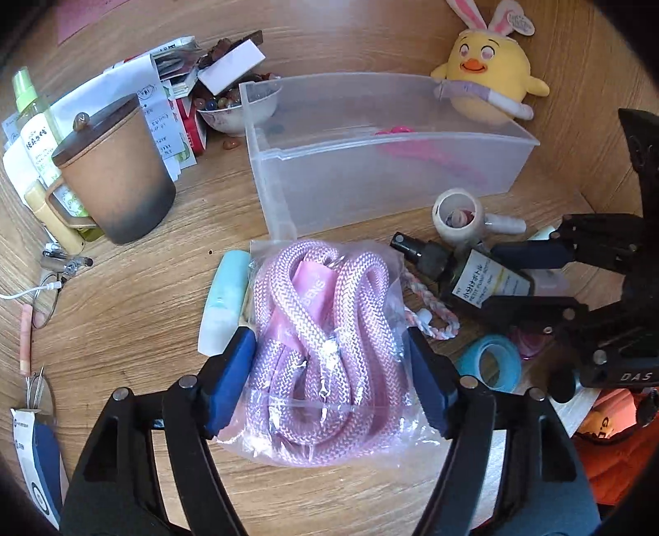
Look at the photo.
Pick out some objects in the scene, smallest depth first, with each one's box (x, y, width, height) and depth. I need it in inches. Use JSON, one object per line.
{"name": "blue tape roll", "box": [455, 335, 66, 58], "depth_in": 4.6}
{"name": "clear plastic bin", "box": [240, 73, 299, 167], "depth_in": 4.7}
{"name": "black spray bottle", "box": [390, 233, 143, 80], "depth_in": 4.8}
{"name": "light blue tube", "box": [198, 250, 52, 107], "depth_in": 5.4}
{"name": "white tape roll", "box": [432, 188, 53, 58], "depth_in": 6.2}
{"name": "white bowl", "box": [198, 88, 82, 49], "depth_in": 9.0}

